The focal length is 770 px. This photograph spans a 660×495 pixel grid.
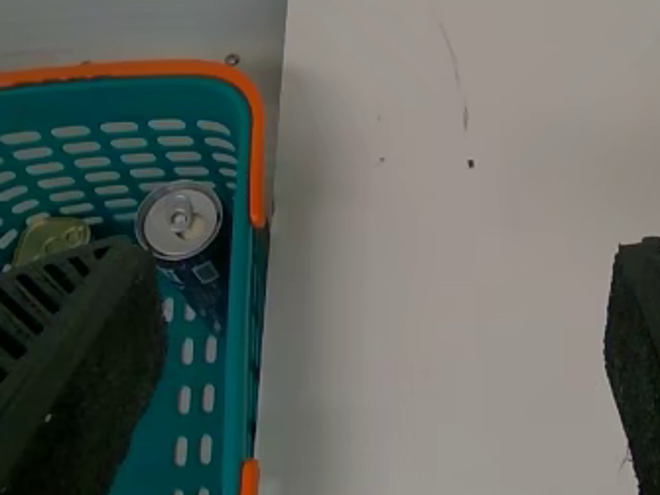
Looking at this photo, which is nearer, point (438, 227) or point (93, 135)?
point (438, 227)

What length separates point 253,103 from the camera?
0.461 meters

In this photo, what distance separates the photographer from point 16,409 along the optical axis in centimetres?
8.8

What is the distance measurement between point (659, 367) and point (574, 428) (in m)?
0.353

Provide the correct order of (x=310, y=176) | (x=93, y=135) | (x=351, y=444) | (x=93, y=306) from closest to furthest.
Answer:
(x=93, y=306), (x=351, y=444), (x=310, y=176), (x=93, y=135)

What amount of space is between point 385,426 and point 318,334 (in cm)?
6.7

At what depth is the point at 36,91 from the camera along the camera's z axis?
1.698ft

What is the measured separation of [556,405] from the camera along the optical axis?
425 millimetres

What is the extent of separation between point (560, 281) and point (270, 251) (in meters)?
0.179

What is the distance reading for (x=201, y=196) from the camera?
1.621 ft

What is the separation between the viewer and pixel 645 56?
1.640ft

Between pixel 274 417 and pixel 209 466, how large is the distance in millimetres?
157

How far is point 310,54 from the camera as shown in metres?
0.541

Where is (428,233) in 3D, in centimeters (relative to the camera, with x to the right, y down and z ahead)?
(6.2, -0.9, 47.6)

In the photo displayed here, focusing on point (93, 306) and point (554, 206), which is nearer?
point (93, 306)

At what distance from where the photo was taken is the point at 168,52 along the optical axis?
75.0 cm

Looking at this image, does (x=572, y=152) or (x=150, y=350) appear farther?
(x=572, y=152)

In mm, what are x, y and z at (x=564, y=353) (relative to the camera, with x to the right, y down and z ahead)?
(135, 61, 435)

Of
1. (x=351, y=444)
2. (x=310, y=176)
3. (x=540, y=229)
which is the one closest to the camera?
(x=351, y=444)

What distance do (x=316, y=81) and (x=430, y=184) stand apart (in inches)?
4.44

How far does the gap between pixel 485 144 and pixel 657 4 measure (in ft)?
0.560

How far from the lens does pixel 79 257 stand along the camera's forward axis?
0.116 metres

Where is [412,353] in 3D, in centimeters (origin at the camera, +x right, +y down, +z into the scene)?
(4.9, 6.1, 44.9)
